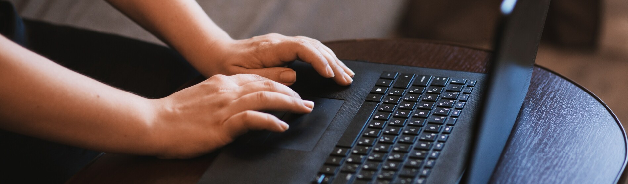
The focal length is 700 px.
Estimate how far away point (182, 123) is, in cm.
71.0
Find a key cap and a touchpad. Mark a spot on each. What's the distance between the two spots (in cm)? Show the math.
Key cap: at (357, 124), depth ≈ 72.0 cm
Touchpad: at (299, 127), depth ≈ 72.7 cm
Gap across the image ≈ 5.9 cm
Depth gap = 72.7 − 72.0 = 0.7 cm
Distance = √(gap across the image² + depth gap²) = √(5.9² + 0.7²) = 5.9 cm
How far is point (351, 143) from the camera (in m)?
0.687
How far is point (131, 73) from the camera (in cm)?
97.1
